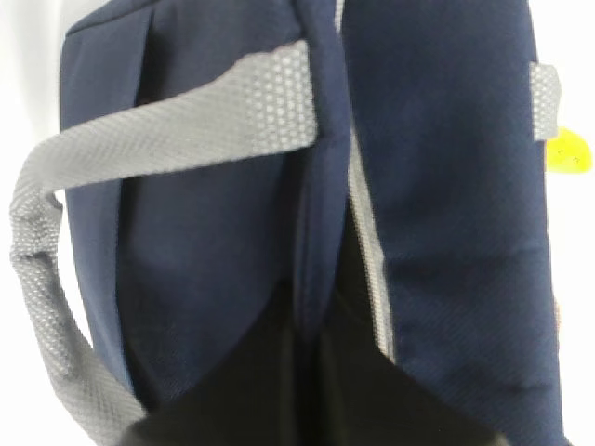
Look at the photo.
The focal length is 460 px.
1. Find the distance between the grey handle located at (167, 130) and the camera. Roughly is fine. Spell it out.
ten centimetres
2. Can you see whether the spot at pixel (333, 417) or the spot at pixel (264, 63) is farther from the camera?
the spot at pixel (264, 63)
3. Depth of the spot at pixel (36, 100) minus depth of the spot at pixel (395, 376)? Roughly is fine. Spell it out.
eighteen centimetres
